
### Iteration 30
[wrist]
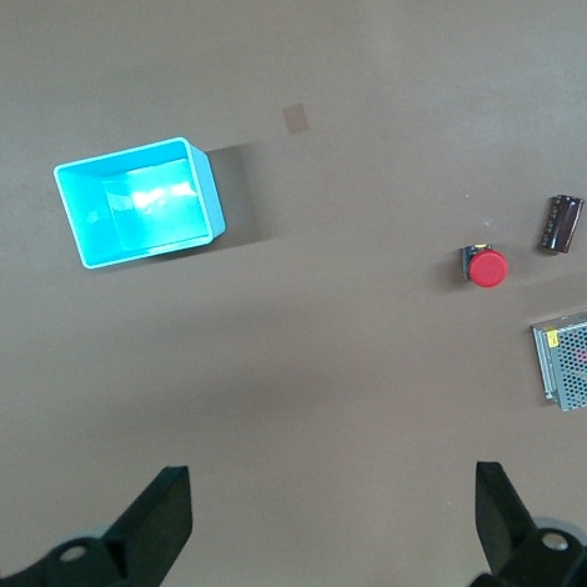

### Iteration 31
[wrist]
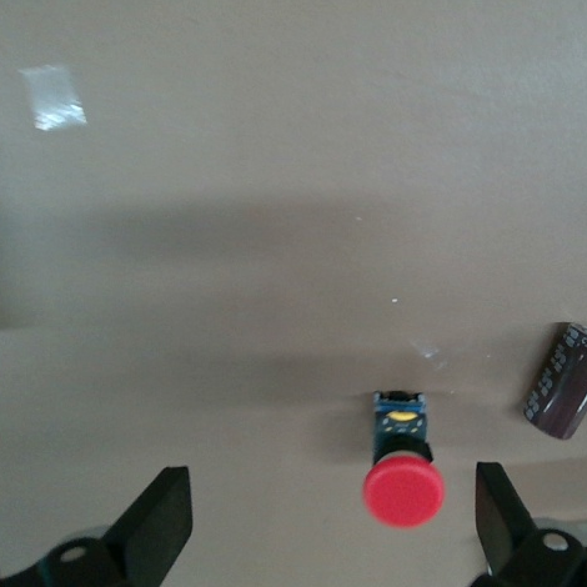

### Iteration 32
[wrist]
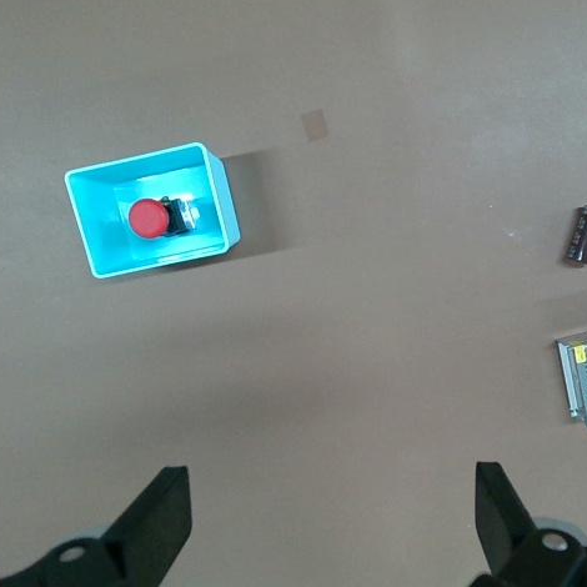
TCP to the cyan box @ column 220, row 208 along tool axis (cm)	32.3
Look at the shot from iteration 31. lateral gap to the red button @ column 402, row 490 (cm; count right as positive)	2.7
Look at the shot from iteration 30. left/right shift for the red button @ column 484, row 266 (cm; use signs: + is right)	13.0
